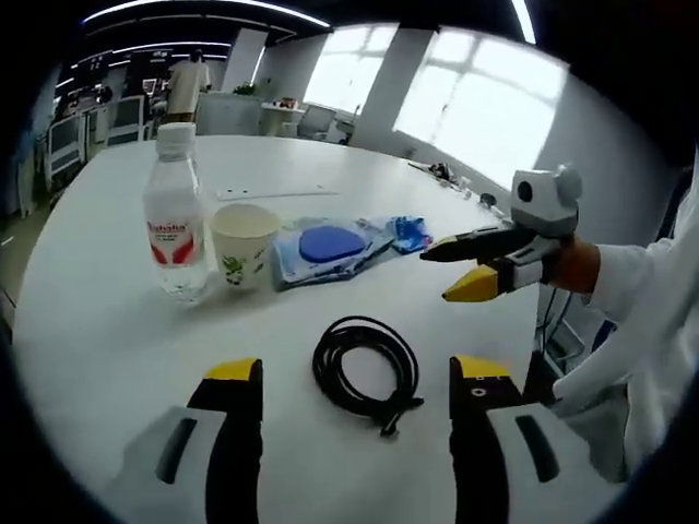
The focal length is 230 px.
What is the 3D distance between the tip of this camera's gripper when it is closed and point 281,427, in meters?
0.10

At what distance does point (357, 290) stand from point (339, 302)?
3.8cm

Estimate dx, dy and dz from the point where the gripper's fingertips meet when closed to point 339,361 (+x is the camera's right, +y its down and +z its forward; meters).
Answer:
(-0.014, 0.048, 0.082)

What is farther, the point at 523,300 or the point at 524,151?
the point at 524,151

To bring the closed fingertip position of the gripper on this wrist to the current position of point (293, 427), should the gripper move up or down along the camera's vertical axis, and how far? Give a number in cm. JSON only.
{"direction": "down", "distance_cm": 8.6}

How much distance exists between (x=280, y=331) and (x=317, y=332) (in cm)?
4.0

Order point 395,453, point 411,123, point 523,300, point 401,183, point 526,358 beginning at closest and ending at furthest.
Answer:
point 395,453
point 526,358
point 523,300
point 401,183
point 411,123

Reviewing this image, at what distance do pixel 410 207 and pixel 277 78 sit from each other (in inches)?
224.57

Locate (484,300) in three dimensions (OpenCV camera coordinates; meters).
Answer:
(0.111, 0.035, 0.176)

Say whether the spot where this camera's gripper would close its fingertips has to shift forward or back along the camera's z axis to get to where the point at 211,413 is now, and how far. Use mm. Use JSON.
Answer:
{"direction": "back", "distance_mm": 68}

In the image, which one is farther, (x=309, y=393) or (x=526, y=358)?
(x=526, y=358)

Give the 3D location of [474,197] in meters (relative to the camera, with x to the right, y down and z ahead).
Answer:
(0.878, -0.471, 1.515)

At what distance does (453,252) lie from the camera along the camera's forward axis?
23.6 centimetres

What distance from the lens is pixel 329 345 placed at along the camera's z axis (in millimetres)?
214

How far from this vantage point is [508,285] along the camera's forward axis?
171 millimetres

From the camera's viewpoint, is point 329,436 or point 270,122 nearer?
point 329,436

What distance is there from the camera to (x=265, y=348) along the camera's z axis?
7.73 inches

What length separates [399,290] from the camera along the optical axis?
33.7 cm

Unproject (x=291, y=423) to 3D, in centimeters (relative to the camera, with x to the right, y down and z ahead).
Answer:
(-5.4, 13.4, 14.9)

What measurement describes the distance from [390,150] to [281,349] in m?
2.95

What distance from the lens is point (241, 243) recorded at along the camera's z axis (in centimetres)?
19.0

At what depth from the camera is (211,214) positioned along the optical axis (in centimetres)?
32.3

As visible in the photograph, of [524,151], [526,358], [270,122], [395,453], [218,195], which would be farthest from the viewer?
[270,122]

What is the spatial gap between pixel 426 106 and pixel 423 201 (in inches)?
88.85

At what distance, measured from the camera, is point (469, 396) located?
0.07m

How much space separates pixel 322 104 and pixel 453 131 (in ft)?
8.04

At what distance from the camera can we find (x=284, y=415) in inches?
5.99
